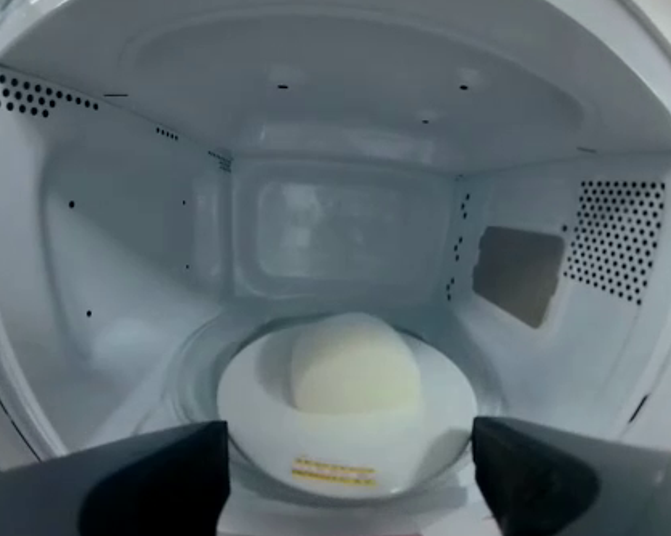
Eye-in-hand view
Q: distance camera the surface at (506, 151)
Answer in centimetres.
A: 17 centimetres
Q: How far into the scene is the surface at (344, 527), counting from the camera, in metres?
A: 0.08 metres
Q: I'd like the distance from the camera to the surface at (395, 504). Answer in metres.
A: 0.08 metres
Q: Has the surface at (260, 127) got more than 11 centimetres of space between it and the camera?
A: Yes
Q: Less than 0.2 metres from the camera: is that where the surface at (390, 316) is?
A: No
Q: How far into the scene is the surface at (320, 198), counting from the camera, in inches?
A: 12 inches
